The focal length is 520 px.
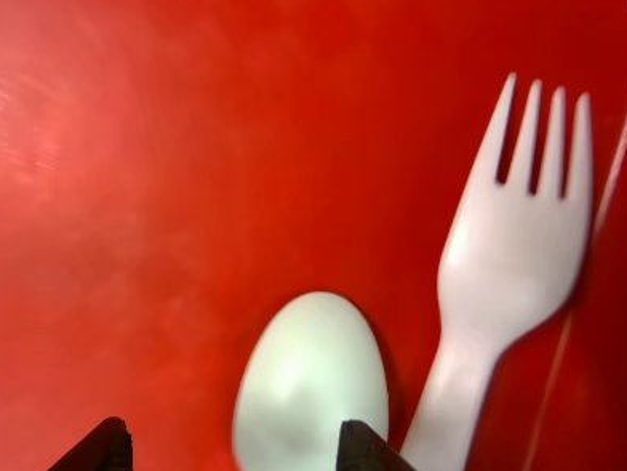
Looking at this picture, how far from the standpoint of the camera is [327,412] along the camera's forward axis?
11.2 cm

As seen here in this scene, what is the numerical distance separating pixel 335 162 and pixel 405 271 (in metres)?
0.03

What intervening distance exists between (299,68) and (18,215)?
2.98 inches

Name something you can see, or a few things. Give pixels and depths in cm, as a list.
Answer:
- white spoon [311, 390]: 11.2 cm
- white fork [511, 239]: 11.4 cm

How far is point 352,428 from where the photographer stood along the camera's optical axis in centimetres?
8.8

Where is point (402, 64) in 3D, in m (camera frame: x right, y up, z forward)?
(0.019, 0.037, 0.118)

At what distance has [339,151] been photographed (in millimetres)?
119

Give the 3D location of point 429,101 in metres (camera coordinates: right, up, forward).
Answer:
(0.025, 0.029, 0.118)

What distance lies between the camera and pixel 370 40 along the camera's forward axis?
0.12m

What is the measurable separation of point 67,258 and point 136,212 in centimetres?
2.1

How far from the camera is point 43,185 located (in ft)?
0.39

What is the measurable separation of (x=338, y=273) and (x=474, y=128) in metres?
0.04

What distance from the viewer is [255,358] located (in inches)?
4.68

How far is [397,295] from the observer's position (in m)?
0.12

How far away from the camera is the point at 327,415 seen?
11.2cm
